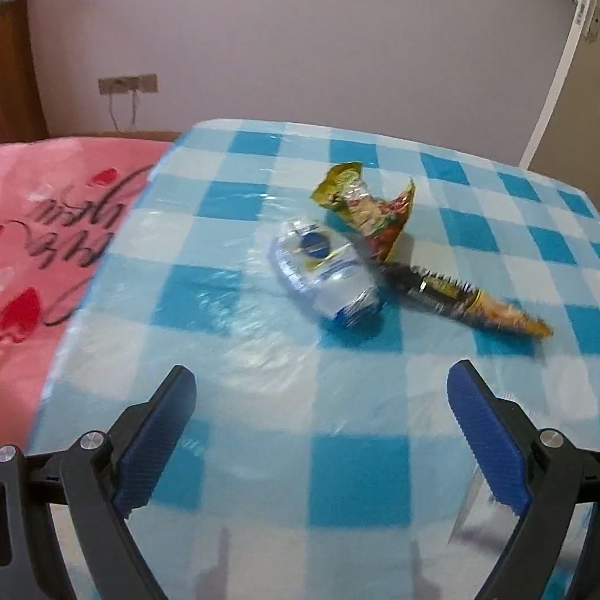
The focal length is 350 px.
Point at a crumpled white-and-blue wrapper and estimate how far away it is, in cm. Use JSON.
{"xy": [322, 275], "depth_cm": 23.4}
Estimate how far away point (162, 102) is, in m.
1.332
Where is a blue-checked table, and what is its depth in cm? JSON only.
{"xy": [360, 469], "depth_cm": 16.9}
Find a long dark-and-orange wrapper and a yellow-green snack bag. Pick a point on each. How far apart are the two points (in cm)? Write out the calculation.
Long dark-and-orange wrapper: pixel (472, 297), depth ≈ 24.1 cm
Yellow-green snack bag: pixel (365, 204), depth ≈ 25.9 cm
Difference across the image ≈ 10.6 cm
Depth difference = 25.9 - 24.1 = 1.8 cm
Distance = √(difference across the image² + depth difference²) = √(10.6² + 1.8²) = 10.8 cm
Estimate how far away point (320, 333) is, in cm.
22.5
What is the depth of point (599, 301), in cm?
27.5
